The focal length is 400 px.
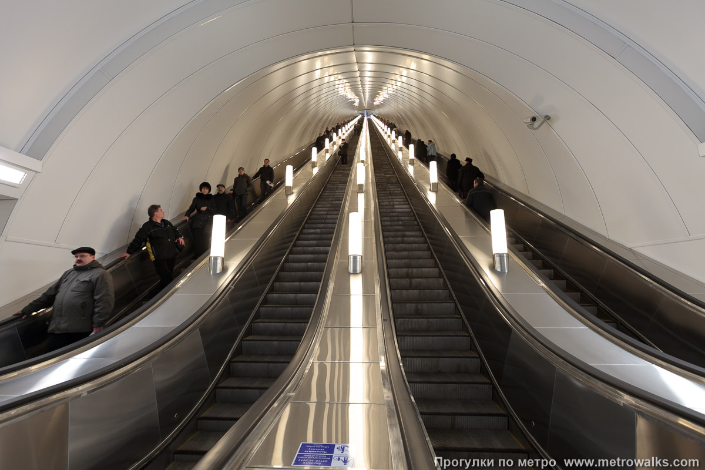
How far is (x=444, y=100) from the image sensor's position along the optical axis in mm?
16156

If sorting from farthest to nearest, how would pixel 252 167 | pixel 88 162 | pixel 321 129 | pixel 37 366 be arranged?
pixel 321 129 → pixel 252 167 → pixel 88 162 → pixel 37 366

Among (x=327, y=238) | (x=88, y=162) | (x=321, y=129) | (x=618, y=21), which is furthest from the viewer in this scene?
(x=321, y=129)

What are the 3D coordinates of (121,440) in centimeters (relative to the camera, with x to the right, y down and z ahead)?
(-172, 153, 300)

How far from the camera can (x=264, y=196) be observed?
1437 cm

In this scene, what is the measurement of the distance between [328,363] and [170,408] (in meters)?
1.43

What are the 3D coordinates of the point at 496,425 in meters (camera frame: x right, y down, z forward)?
(1.38, 1.82, 3.86)

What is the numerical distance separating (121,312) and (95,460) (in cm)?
404

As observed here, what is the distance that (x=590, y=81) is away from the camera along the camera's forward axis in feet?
22.4

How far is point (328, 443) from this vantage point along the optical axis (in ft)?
8.12

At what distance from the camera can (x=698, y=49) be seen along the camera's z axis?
4.88m

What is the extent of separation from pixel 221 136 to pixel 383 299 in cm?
955

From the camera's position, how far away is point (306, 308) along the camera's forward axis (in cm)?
608

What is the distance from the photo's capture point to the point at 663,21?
4957 mm

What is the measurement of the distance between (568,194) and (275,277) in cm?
705

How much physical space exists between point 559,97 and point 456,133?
10.3 meters

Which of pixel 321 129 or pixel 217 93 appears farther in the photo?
pixel 321 129

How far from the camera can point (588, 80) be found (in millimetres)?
6871

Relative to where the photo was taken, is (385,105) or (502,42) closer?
(502,42)

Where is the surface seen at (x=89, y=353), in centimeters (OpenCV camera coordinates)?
(-255, 115, 391)

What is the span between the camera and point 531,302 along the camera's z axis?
460cm

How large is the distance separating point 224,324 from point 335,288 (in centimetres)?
160

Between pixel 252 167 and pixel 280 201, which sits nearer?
pixel 280 201
